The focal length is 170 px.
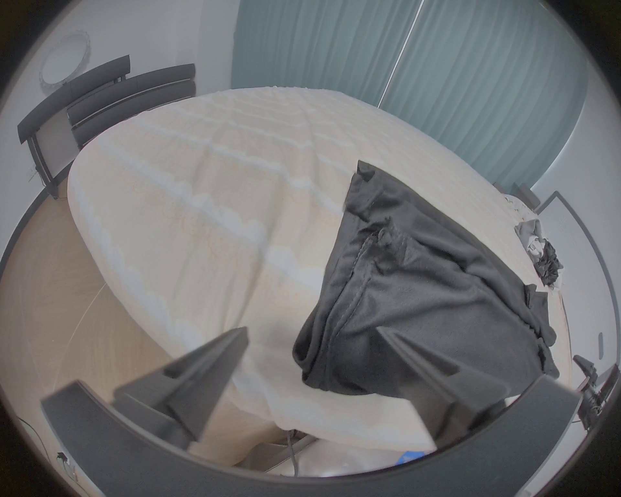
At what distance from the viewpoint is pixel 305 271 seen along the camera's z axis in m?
0.110

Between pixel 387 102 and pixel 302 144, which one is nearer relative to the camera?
pixel 302 144

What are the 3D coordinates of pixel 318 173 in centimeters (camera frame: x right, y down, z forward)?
(1.0, -8.4, 17.9)

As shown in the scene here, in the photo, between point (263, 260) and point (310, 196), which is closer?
point (263, 260)

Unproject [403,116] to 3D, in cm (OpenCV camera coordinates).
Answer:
(80.4, -112.7, 108.3)

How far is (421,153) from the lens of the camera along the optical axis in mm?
401

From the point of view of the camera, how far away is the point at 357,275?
0.113 metres

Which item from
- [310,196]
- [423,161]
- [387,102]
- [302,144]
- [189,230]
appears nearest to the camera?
[189,230]

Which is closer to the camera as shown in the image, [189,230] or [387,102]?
[189,230]

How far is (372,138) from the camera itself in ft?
1.071

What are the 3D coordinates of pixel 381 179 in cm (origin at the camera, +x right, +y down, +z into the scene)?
(8.8, -8.4, 18.6)

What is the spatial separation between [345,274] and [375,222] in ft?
0.195

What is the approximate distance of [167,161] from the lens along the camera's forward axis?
0.443ft

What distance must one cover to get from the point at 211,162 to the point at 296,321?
0.564 feet

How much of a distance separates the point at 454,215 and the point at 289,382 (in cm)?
33.0

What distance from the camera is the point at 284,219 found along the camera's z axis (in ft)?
0.425

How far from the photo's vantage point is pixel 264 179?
151 millimetres

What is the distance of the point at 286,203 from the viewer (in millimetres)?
139

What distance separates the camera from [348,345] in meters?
0.089

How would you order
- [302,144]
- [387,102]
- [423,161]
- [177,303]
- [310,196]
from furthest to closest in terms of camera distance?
[387,102] → [423,161] → [302,144] → [310,196] → [177,303]

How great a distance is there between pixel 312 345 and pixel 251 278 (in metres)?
0.053

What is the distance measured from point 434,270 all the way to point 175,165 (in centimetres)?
26.8
